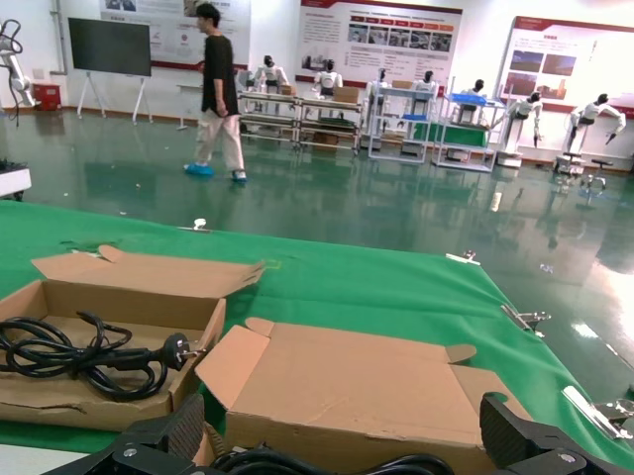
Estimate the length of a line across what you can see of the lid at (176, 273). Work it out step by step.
True span ≈ 31.1 cm
Endpoints: (37, 259), (254, 282)
Apparent span = √((254 − 37)² + (282 − 259)²) = 218 px
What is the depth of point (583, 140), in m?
6.187
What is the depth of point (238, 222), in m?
3.418
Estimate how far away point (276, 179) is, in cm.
478.8
